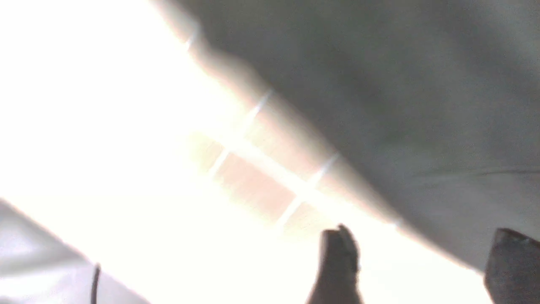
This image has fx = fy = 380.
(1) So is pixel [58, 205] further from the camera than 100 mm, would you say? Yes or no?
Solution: yes
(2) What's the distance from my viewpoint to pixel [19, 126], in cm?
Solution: ~23.6 cm
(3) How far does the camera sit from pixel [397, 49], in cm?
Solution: ~20.4 cm
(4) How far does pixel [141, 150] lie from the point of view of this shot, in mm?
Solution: ~227 mm
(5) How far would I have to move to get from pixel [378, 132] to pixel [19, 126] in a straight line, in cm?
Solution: ~21.5 cm
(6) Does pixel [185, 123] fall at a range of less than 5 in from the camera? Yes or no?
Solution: no
